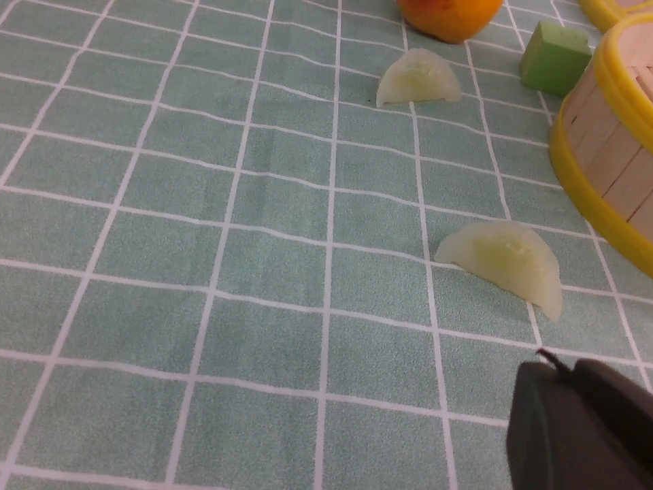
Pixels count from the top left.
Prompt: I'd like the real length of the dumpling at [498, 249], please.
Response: close to 2.2 inches

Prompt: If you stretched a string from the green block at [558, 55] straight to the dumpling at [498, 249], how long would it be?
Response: About 7.5 inches.

